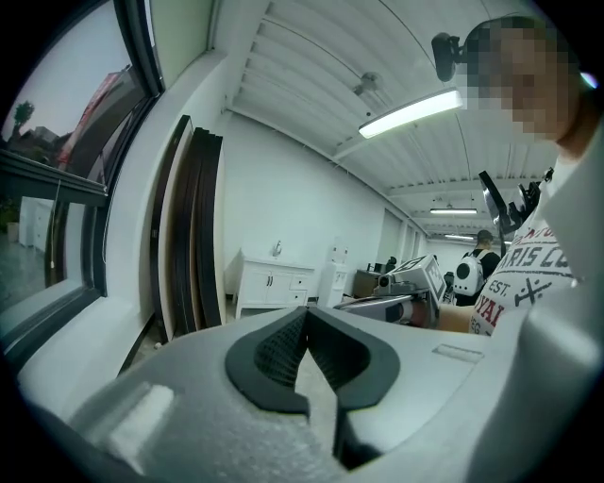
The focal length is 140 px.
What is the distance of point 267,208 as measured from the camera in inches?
80.53

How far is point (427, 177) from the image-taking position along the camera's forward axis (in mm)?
2197

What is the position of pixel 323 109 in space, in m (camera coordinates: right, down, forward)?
(0.272, -1.772, 1.531)

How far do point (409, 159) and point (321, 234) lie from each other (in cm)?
209.5

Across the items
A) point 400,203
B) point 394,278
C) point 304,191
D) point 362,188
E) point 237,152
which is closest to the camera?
point 394,278

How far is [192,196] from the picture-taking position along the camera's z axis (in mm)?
873

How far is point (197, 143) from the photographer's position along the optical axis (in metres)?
0.831

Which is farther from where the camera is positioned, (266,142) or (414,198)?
(414,198)

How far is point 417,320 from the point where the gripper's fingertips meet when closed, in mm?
166

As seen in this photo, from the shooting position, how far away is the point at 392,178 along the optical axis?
2.750 metres

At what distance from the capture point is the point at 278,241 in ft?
7.102

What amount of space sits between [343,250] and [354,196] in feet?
4.228

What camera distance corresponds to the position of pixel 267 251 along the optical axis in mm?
2098

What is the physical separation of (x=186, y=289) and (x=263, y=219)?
4.502ft

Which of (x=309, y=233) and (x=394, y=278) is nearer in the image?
(x=394, y=278)

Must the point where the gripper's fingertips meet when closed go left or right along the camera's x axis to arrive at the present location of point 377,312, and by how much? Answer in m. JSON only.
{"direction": "right", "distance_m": 0.073}

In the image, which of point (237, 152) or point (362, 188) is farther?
point (362, 188)

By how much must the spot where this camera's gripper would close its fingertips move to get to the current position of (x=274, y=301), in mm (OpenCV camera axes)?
(-387, 756, 1639)

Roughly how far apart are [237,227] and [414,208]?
16.110 feet

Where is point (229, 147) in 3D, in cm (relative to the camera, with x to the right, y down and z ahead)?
(-104.2, -130.9, 168.4)

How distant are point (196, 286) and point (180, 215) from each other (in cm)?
57.4

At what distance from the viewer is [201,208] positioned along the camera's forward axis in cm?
91.7

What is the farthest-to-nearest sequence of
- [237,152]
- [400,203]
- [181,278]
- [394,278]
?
[400,203]
[237,152]
[181,278]
[394,278]

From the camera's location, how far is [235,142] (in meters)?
1.710

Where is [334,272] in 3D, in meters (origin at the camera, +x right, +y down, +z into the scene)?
(0.513, 0.536, 2.269)

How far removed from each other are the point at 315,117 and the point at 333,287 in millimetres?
2665

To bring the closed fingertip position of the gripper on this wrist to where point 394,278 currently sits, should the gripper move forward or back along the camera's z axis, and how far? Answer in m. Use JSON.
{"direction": "forward", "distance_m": 0.101}
